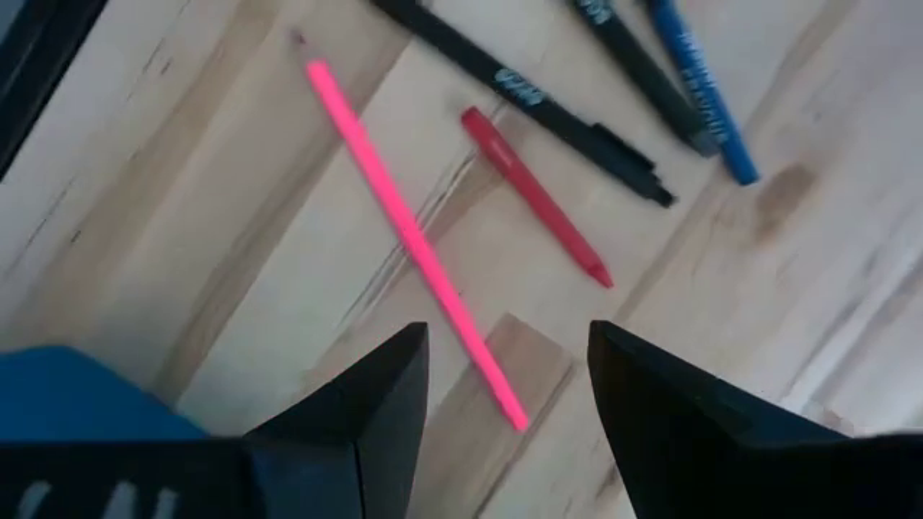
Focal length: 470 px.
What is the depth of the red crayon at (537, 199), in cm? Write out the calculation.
Actual size ≈ 8.6 cm
Opposite edges: (466, 111), (608, 287)
Size in pixels = √((608 − 466)² + (287 − 111)²) = 226 px
Depth = focal length × actual size / size in pixels = 470 × 8.6 / 226 = 17.9 cm
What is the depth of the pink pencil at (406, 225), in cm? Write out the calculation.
Actual size ≈ 16.5 cm
Opposite edges: (310, 57), (523, 430)
Size in pixels = √((523 − 310)² + (430 − 57)²) = 430 px
Depth = focal length × actual size / size in pixels = 470 × 16.5 / 430 = 18.0 cm
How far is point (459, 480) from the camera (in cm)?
19.4
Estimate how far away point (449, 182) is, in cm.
17.7
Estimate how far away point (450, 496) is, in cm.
19.5
